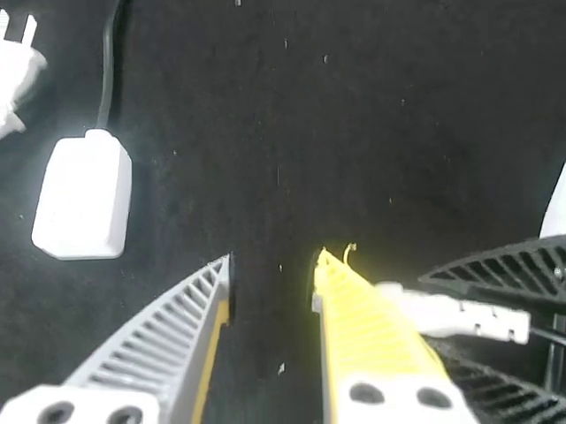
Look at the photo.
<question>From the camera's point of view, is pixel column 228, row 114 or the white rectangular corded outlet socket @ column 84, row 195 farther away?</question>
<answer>That's pixel column 228, row 114.</answer>
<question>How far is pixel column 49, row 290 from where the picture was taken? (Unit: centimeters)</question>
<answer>It's about 16.0 centimeters away.</answer>
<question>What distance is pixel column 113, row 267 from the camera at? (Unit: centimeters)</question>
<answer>Pixel column 113, row 267 sits about 16.4 centimeters away.</answer>
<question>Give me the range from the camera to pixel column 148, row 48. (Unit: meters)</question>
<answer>Close to 0.201 meters.</answer>
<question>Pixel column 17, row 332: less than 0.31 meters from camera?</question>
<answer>Yes.</answer>
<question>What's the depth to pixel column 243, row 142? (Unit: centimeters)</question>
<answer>Maybe 18.4 centimeters.</answer>
